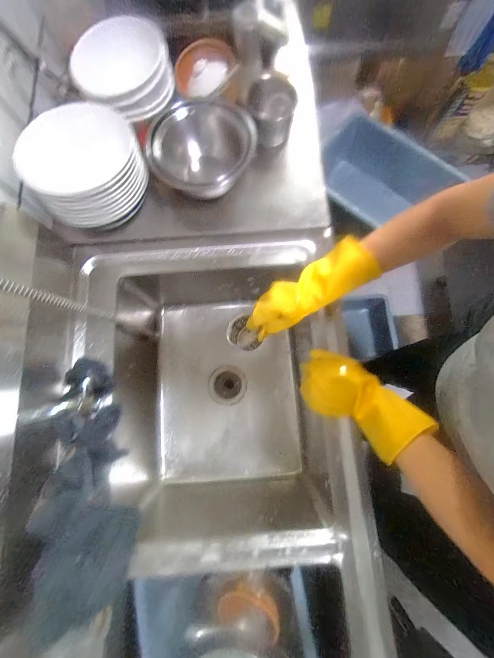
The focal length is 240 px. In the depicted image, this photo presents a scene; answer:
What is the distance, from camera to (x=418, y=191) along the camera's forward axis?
841 mm

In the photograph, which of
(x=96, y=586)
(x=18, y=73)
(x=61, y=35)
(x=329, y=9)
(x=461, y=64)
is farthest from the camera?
(x=461, y=64)

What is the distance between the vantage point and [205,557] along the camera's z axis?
15.88 inches

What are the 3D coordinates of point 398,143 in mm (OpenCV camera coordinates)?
(483, -590, 763)

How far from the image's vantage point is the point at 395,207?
35.27 inches

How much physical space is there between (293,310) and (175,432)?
1.592 ft

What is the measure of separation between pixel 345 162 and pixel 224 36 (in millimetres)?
530

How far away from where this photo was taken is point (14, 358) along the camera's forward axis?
416mm

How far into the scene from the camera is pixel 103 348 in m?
0.485

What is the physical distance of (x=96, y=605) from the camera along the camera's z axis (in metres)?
0.369

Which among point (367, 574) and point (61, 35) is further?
point (61, 35)

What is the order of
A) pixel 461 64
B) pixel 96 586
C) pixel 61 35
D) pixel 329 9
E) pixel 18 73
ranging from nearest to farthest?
pixel 96 586 < pixel 18 73 < pixel 61 35 < pixel 329 9 < pixel 461 64

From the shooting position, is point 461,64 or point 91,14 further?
point 461,64

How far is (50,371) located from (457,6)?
64.01 inches

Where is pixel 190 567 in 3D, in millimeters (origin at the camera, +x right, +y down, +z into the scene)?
(-94, 397, 399)

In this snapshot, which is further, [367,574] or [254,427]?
[254,427]

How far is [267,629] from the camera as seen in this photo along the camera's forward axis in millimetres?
473

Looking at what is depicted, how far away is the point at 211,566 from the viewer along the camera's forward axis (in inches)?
15.78

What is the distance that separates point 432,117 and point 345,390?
160.4 cm

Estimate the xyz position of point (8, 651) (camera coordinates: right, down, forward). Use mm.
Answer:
(-365, 494, 367)

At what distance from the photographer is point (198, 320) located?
0.711 m

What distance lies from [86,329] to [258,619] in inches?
26.45

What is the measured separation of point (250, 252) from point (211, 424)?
1.537 feet
